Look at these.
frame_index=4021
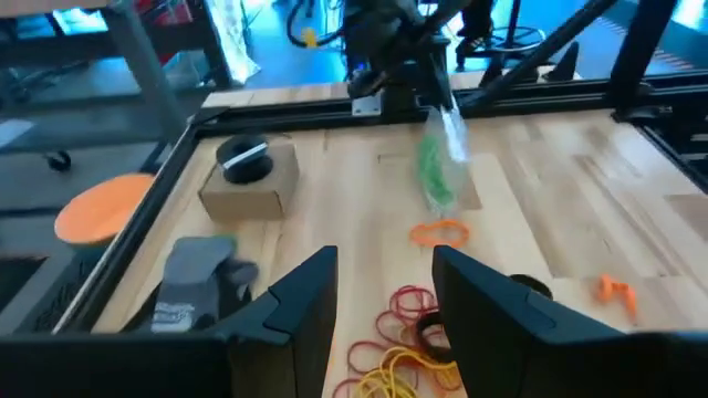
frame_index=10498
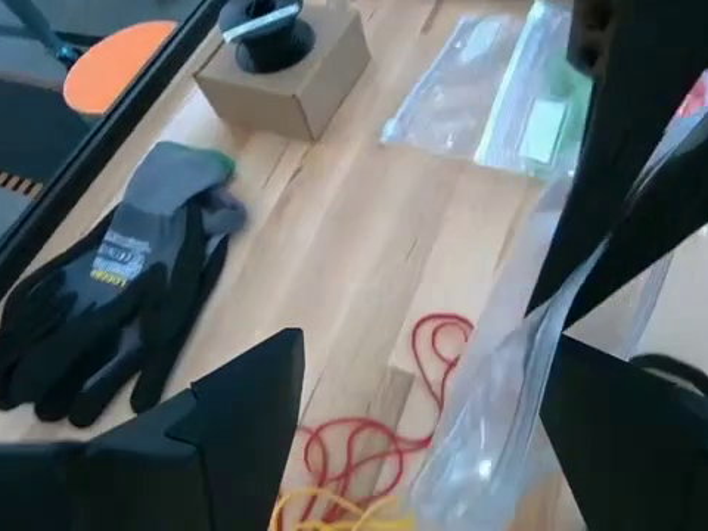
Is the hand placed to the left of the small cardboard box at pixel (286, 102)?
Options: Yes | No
No
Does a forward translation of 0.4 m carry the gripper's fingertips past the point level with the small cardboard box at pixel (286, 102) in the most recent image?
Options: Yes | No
Yes
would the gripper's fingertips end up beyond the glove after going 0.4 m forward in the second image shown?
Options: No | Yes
Yes
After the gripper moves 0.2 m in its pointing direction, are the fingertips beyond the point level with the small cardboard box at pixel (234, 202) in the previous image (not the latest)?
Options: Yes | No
No
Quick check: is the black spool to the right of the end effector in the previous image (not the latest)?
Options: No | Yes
No
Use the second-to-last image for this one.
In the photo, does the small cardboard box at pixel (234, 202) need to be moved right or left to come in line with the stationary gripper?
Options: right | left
right
